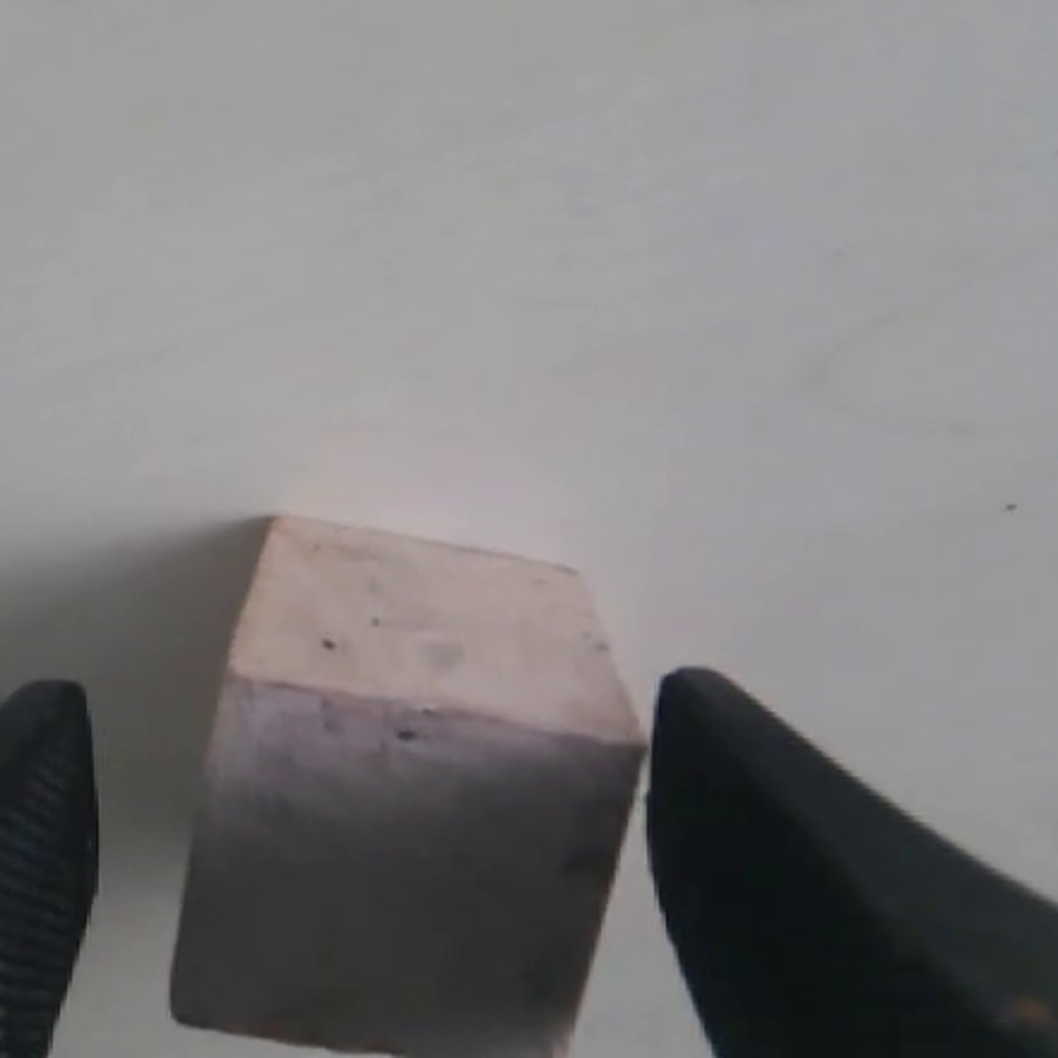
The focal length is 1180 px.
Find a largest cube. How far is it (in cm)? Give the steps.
Position in the image: (426, 756)
Endpoints: (206, 764), (618, 840)
Size in pixels = √((618 − 206)² + (840 − 764)²) = 419 px
Actual size ≈ 3.7 cm
Distance = focal length × actual size / size in pixels = 1180 × 3.7 / 419 = 10.4 cm
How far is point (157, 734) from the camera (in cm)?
15.6
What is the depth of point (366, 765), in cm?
10.6
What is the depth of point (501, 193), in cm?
13.4
